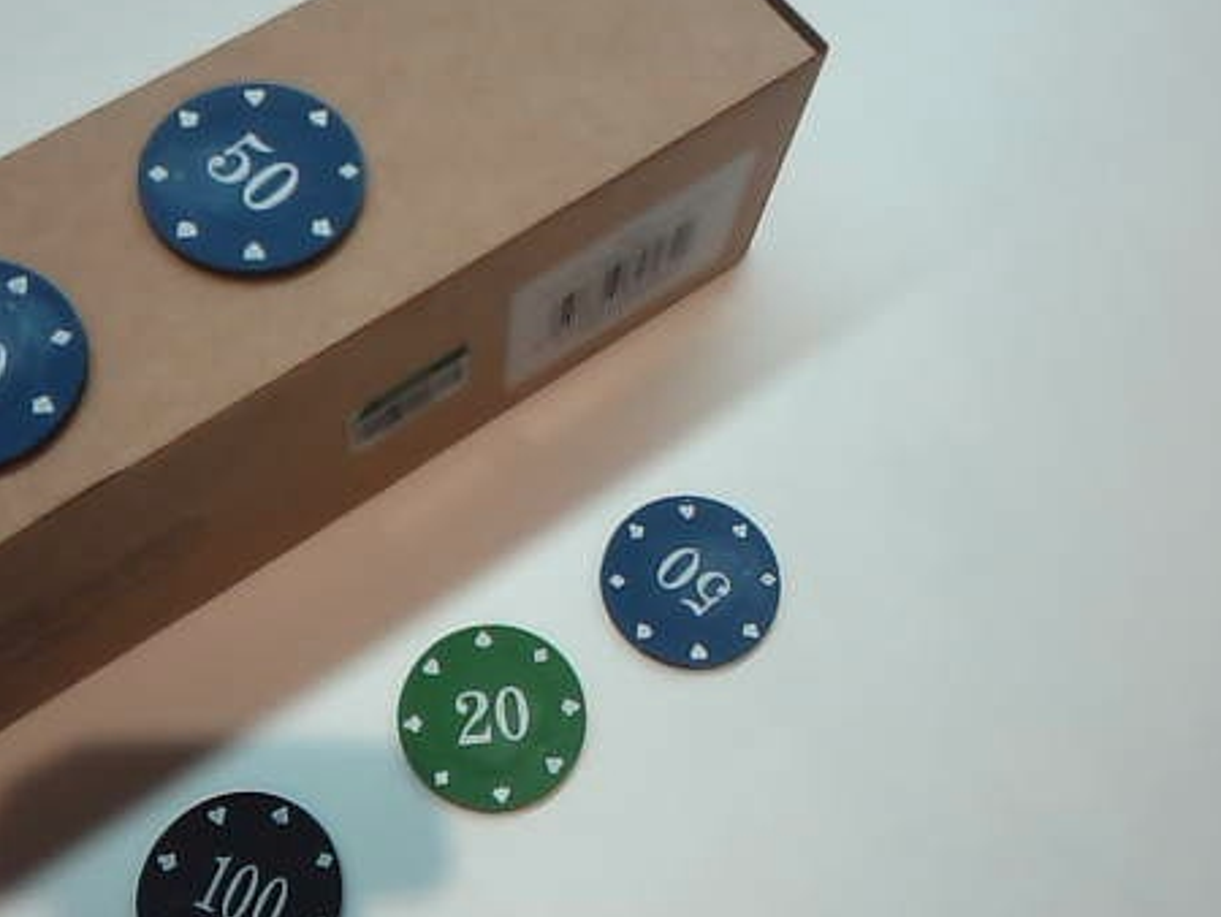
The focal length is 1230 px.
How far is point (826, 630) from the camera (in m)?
0.264
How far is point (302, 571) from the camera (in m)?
0.263
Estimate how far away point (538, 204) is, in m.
0.218
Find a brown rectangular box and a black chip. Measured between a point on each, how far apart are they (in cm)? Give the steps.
Brown rectangular box: at (497, 71), depth ≈ 22.7 cm
Black chip: at (240, 899), depth ≈ 23.9 cm
Gap in the image plane ≈ 16.4 cm
Depth gap = 23.9 − 22.7 = 1.2 cm
Total distance = √(gap in the image plane² + depth gap²) = √(16.4² + 1.2²) = 16.4 cm
